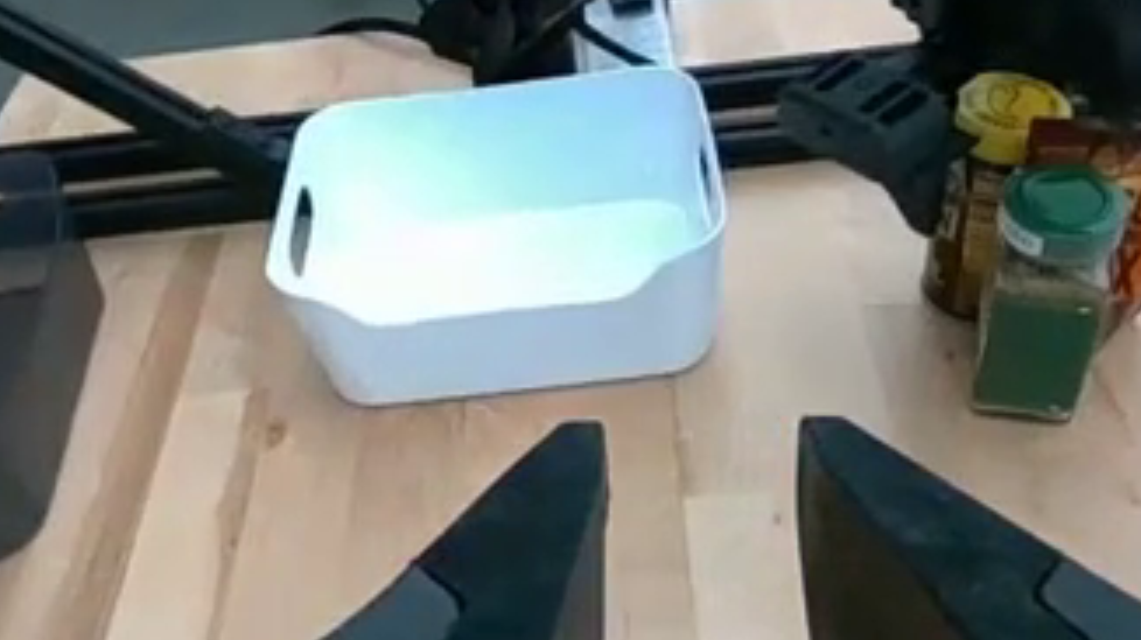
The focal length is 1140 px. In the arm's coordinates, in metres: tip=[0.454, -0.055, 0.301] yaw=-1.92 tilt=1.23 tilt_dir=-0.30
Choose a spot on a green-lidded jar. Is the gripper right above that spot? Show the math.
Green-lidded jar: at (1062, 215)
Going straight down, the gripper lands: below the image
Error right in the image ≈ 0.138 m
Error up in the image ≈ 0.258 m
Image right, in the arm's axes = (cos(yaw), sin(yaw)) = (cos(-1.92), sin(-1.92)) = (-0.342, -0.940)
Image up, in the arm's axes = (-sin(yaw), cos(yaw)) = (0.940, -0.342)
Move = error right × image right + error up × image up = 0.138 × (-0.342, -0.940) + 0.258 × (0.940, -0.342) = (0.195, -0.218) m
New position = tip + move = (0.454, -0.055) + (0.195, -0.218) = (0.649, -0.273) m
Length of the move = √(0.195² + (-0.218)²) = 0.292 m
Lined up (within 0.02 m)? 0.292 ≥ 0.02, so no
